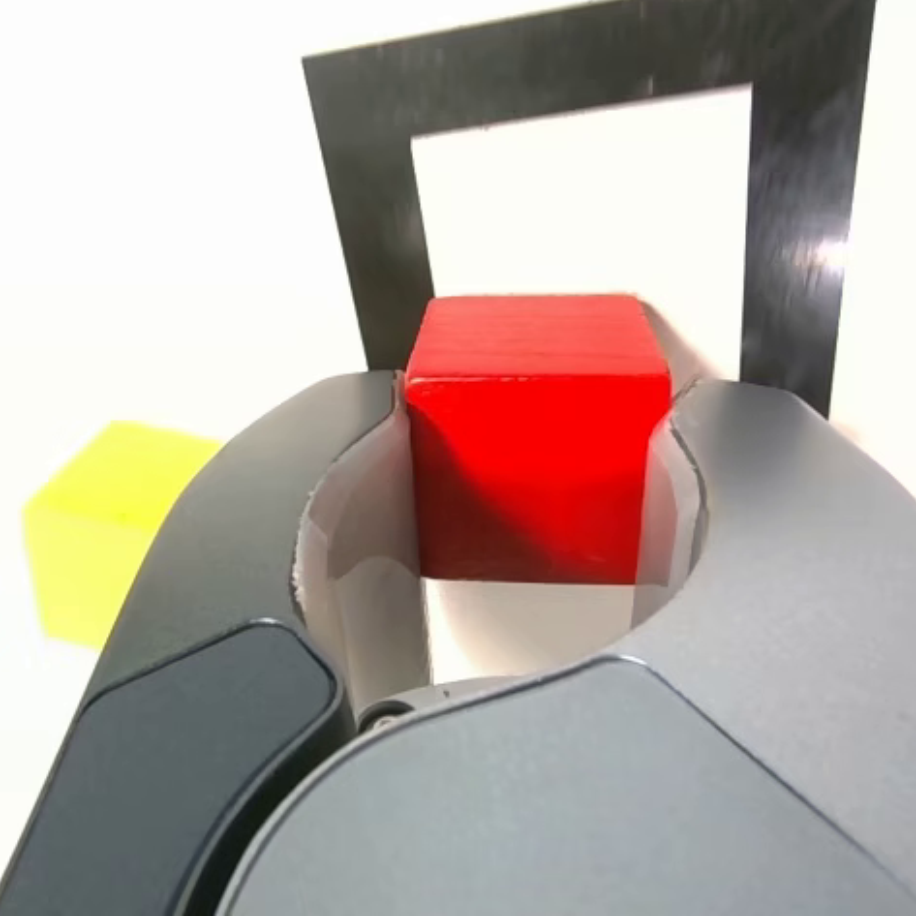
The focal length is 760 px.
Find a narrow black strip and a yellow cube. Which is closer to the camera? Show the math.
Narrow black strip: pixel (793, 43), depth ~ 12.6 cm
Yellow cube: pixel (91, 523), depth ~ 15.9 cm
Compare the depths: 12.6 < 15.9
Answer: narrow black strip
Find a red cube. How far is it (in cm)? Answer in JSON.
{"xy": [539, 394], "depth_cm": 11.0}
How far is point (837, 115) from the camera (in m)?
0.13
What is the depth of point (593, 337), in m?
0.12
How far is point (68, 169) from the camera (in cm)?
16.0
